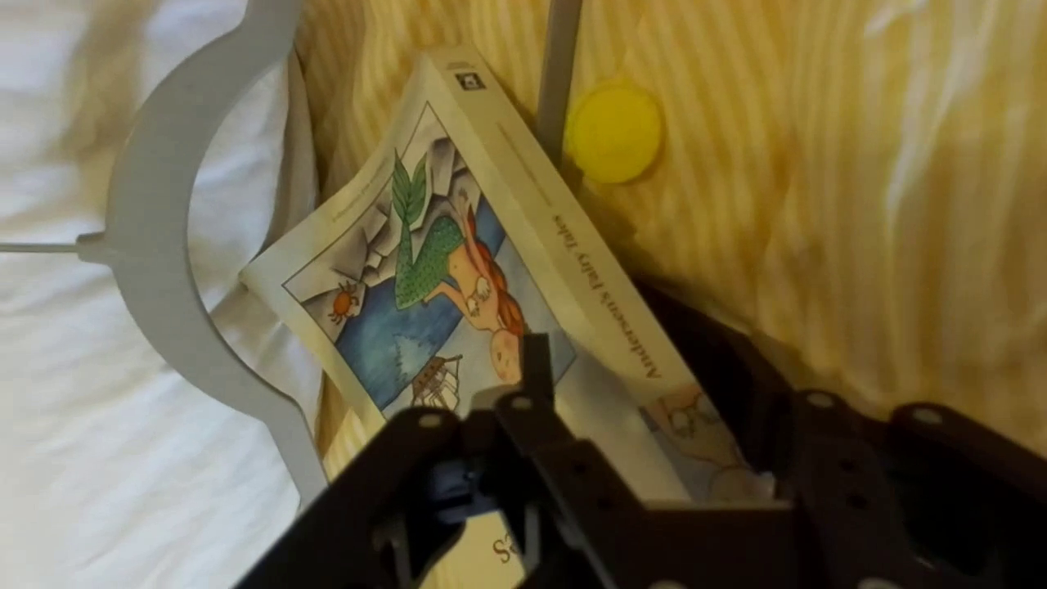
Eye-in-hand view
### What is the depth value of the book? (Unit: millimetres)
About 173mm.

### What is the distance between the yellow disc at (616, 132) and the grey curved strip at (156, 205), measured point to point? (Unit: millimetres)
Close to 138mm.

### I'm curious how wide the yellow disc is. (Unit: millimetres)
My estimate is 33mm.

### How far away does the yellow disc sit from the point where this was shot? (Unit: millimetres)
Looks like 191mm.

### Please report the distance between the lens and the grey curved strip. (Unit: millimetres)
That's 172mm.

